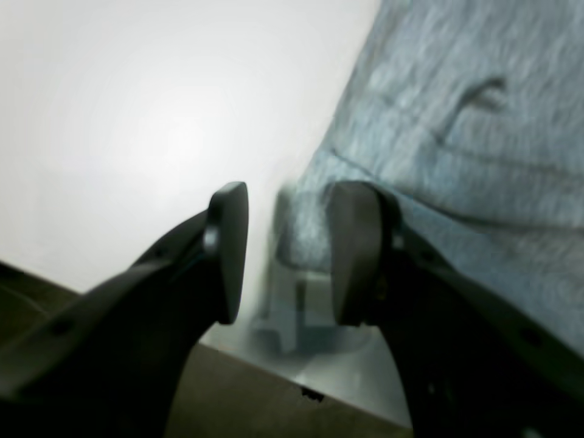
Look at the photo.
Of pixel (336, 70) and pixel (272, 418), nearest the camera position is pixel (336, 70).
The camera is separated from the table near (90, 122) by 151 millimeters.
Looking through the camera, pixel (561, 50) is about 139 millimeters away.
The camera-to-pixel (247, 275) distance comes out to 157 millimeters.
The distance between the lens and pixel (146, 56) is 146 millimeters.
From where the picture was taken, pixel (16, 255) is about 159 millimeters away.
